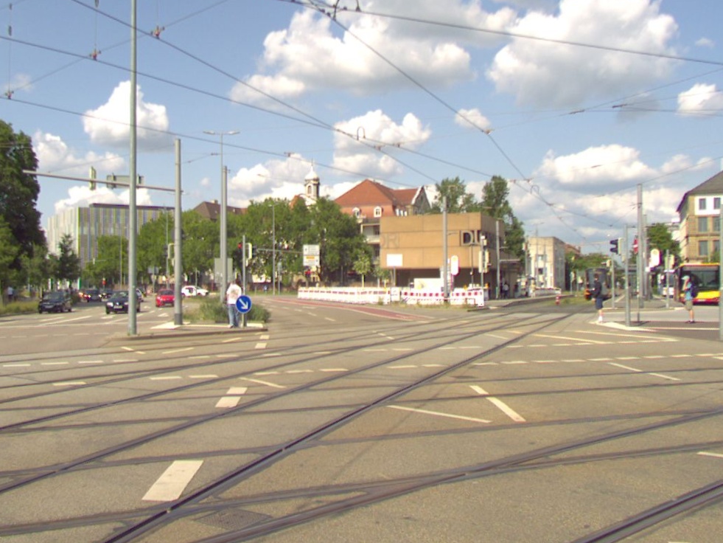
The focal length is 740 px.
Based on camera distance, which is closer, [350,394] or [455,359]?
[350,394]

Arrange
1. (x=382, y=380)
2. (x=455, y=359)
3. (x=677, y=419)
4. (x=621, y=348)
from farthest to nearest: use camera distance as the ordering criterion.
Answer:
(x=621, y=348) → (x=455, y=359) → (x=382, y=380) → (x=677, y=419)

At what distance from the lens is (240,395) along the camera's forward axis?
35.2 feet

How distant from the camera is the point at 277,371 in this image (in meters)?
14.0

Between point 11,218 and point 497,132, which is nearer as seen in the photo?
point 497,132

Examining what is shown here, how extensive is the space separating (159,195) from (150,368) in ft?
50.3

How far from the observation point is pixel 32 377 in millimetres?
13039

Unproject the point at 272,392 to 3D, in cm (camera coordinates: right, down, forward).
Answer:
(-136, 178, 1108)

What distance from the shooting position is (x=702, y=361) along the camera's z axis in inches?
655

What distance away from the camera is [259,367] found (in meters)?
14.5

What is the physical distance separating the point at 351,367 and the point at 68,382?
222 inches

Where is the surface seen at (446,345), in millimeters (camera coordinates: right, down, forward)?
(2308, 2015, 21135)

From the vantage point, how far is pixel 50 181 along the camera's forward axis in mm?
27358

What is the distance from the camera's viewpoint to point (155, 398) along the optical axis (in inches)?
409

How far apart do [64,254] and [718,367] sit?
62875 millimetres

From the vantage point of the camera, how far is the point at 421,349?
19.6 meters

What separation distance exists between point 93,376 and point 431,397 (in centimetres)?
617

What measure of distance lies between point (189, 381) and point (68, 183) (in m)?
18.4

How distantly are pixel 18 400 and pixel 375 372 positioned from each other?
6.54m

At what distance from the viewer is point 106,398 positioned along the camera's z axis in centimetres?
1007

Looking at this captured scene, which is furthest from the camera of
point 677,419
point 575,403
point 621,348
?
point 621,348

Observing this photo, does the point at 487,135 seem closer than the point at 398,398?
No

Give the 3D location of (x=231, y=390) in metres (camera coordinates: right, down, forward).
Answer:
(-2.01, 1.78, 11.16)
